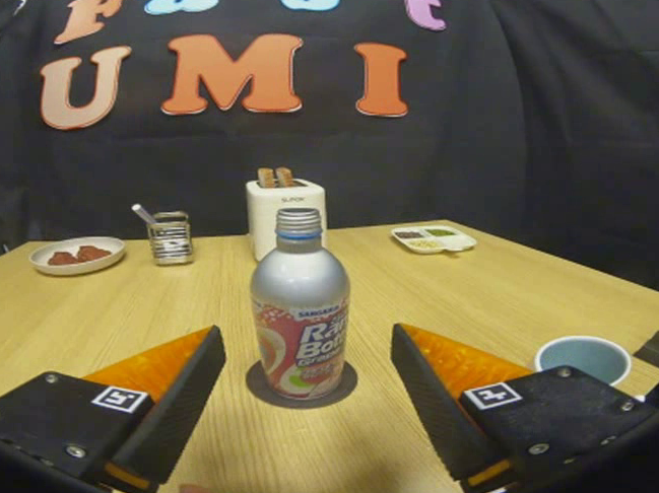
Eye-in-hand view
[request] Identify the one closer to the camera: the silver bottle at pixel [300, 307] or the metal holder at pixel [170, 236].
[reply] The silver bottle
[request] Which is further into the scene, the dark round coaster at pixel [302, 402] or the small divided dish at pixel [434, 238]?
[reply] The small divided dish
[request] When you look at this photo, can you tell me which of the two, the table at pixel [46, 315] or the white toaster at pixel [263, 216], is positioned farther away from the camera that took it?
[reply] The white toaster
